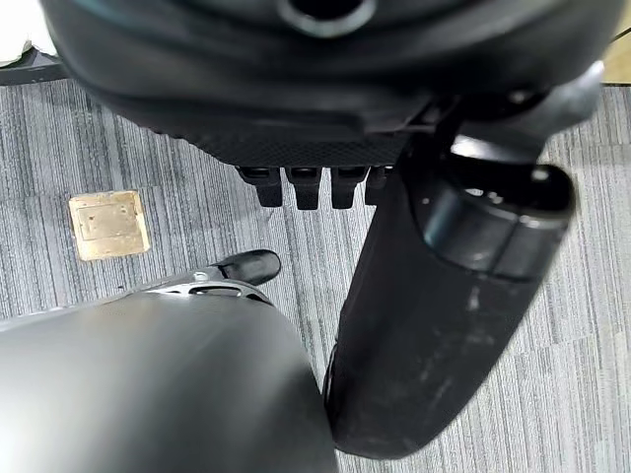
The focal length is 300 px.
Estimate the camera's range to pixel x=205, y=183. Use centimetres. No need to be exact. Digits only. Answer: 60
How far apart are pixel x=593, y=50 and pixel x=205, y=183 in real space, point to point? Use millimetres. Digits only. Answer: 638
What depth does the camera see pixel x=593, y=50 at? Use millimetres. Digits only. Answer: 41
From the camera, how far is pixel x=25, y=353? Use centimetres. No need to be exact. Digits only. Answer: 12
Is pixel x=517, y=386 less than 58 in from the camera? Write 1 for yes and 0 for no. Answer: 1
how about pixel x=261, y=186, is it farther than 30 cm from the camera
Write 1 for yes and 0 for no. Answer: 0
